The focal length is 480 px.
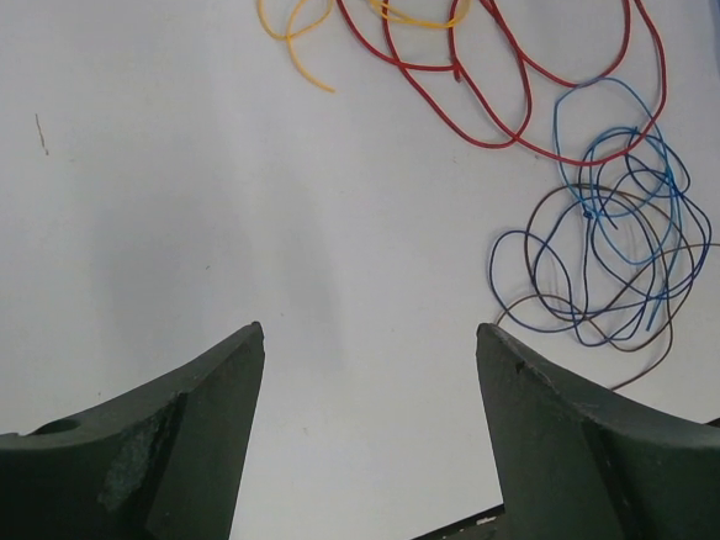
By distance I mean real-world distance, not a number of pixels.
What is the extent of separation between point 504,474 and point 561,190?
12.01 inches

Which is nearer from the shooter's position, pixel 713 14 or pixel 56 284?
pixel 56 284

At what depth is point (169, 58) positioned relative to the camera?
308mm

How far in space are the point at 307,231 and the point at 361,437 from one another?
0.473 ft

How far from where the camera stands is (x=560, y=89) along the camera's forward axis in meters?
0.38

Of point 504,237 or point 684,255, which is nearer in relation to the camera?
point 504,237

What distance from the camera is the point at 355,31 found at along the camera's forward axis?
1.102 ft

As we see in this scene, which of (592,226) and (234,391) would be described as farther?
(592,226)

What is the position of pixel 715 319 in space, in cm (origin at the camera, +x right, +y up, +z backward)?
(30.8, -4.3, -40.4)

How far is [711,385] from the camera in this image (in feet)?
1.31

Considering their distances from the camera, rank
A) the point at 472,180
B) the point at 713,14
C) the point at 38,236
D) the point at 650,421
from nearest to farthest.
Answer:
the point at 650,421 < the point at 38,236 < the point at 472,180 < the point at 713,14

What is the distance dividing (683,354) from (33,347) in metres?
0.48

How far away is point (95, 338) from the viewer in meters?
0.29

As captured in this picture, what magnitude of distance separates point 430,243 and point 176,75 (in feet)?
0.66

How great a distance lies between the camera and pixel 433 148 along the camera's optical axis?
0.35 meters

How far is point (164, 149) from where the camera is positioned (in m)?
0.30

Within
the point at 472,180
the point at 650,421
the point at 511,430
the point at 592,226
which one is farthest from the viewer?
the point at 592,226

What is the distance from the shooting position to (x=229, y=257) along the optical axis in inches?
12.25

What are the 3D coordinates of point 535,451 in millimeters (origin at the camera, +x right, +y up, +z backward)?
(35, -36, -94)

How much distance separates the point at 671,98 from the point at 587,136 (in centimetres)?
9.6

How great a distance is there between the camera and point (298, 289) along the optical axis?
12.63 inches

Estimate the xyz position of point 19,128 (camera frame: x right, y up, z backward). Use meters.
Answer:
(-0.200, 0.083, -0.286)

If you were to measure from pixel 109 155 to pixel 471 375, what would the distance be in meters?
0.28
